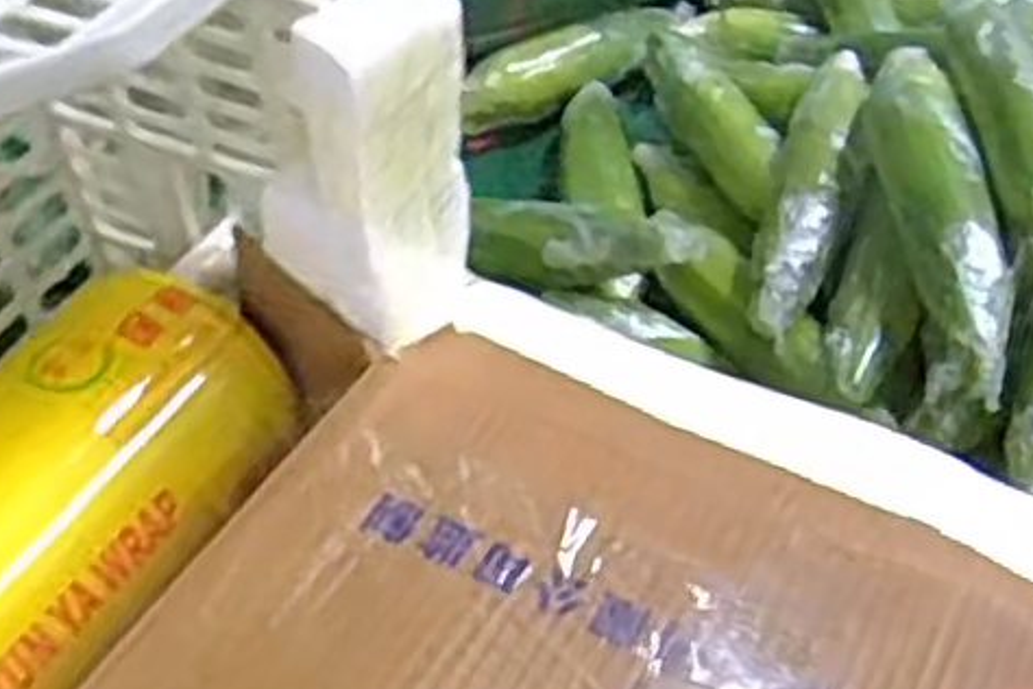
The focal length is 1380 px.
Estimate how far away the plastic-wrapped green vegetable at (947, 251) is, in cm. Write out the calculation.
Edge pixels: (878, 70), (1000, 408)
True span ≈ 19.9 cm
Span in pixels = √((1000 - 878)² + (408 - 70)²) = 359 px
Depth = focal length × true span / span in pixels = 1380 × 19.9 / 359 = 76.5 cm
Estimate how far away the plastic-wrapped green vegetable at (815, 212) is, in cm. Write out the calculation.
Edge pixels: (849, 49), (772, 339)
True span ≈ 18.8 cm
Span in pixels = √((849 - 772)² + (339 - 49)²) = 300 px
Depth = focal length × true span / span in pixels = 1380 × 18.8 / 300 = 86.5 cm
